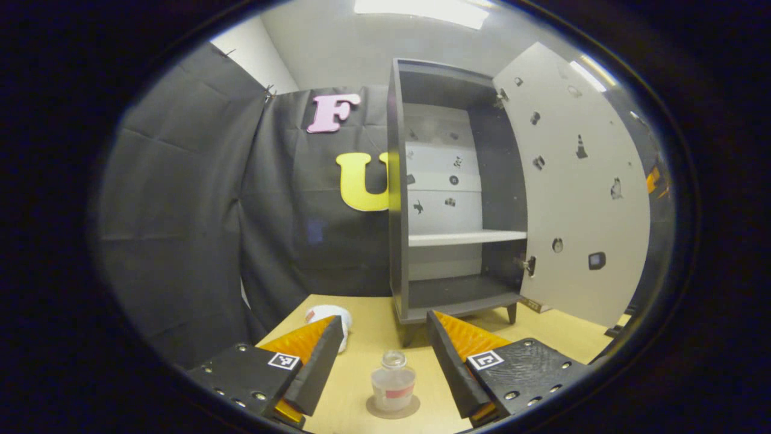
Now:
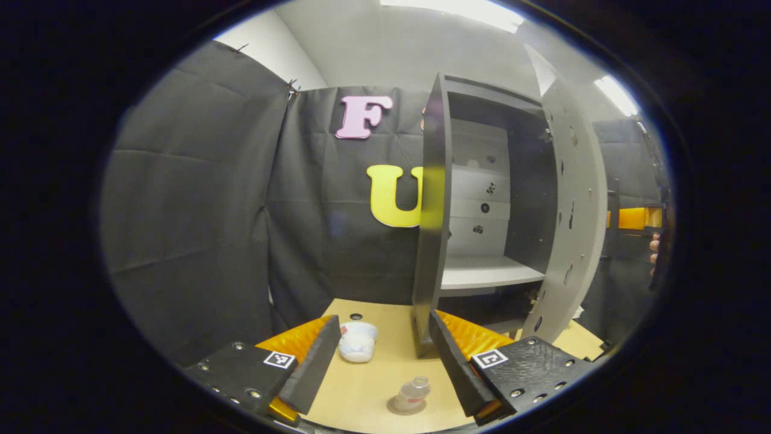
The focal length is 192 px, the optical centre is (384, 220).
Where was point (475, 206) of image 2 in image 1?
[444, 179]
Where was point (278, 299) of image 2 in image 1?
[250, 293]
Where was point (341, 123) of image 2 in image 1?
[312, 119]
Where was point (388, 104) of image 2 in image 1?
[356, 100]
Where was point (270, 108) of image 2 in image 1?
[248, 109]
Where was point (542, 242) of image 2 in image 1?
[516, 199]
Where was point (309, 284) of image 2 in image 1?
[282, 277]
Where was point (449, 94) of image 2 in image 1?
[401, 72]
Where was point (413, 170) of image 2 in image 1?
[381, 155]
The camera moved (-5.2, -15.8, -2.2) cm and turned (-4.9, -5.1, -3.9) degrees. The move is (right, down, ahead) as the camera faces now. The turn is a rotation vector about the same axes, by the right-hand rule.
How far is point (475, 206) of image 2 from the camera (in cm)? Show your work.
Match in image 1: (444, 179)
Lens distortion: too large to triangulate
Estimated depth ≈ 69.5 cm
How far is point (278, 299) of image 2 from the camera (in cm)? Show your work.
Match in image 1: (250, 293)
Lens distortion: too large to triangulate
Estimated depth ≈ 87.3 cm
